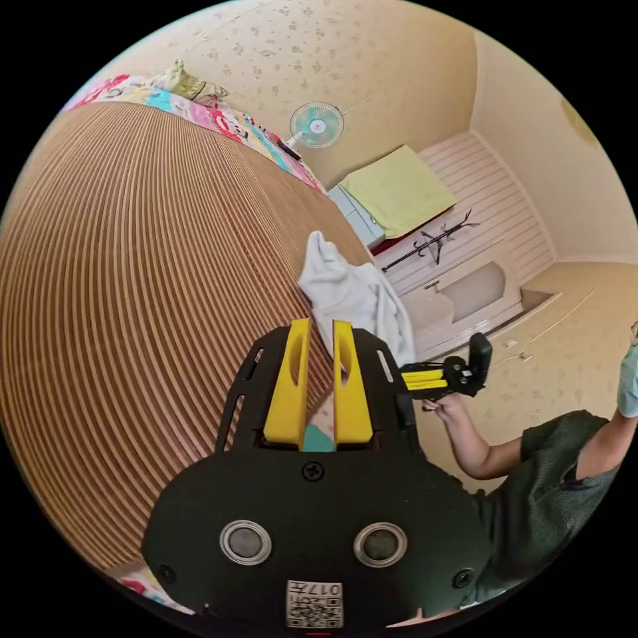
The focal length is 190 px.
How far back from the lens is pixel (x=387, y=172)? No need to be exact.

1733 millimeters

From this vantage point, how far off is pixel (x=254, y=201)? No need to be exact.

338 millimeters

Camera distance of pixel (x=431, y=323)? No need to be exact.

2298 millimeters

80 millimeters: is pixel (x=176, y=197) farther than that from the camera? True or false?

true

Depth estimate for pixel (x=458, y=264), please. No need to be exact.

1888 millimeters

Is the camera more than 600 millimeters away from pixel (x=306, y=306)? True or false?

false

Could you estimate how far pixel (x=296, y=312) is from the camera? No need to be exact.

280 millimeters

